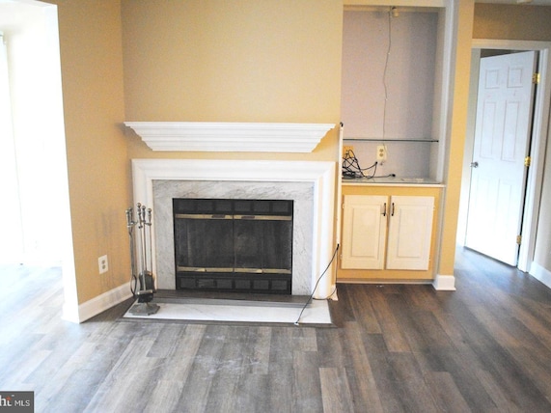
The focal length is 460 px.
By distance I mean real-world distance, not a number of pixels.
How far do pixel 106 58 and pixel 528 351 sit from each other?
3388 mm

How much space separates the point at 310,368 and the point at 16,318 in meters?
2.07

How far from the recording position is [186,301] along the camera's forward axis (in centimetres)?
346

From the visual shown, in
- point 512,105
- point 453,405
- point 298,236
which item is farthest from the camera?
point 512,105

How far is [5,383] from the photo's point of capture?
2.43m

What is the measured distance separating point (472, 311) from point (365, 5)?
8.32 feet

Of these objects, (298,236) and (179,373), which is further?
(298,236)

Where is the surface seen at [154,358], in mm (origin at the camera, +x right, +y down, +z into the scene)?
(-711, 896, 2716)

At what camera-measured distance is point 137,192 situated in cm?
353

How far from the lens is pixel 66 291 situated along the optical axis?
3.15m

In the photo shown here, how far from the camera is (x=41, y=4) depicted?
275 cm

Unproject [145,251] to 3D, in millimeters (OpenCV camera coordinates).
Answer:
(-1011, 348, 3575)

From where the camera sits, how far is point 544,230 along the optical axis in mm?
4048

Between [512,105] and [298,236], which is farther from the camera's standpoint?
[512,105]

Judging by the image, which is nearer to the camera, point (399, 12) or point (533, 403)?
point (533, 403)

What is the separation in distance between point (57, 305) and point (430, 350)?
2640 mm

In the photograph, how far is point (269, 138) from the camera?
3.30 meters

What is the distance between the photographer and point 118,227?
347 cm

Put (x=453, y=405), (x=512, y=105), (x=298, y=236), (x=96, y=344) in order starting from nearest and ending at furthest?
(x=453, y=405), (x=96, y=344), (x=298, y=236), (x=512, y=105)

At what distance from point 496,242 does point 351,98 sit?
2074mm

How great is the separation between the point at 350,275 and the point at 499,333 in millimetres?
1246

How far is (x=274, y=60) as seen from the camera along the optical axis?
3332mm

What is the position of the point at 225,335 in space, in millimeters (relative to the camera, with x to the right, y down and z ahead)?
(-328, 842, 3010)
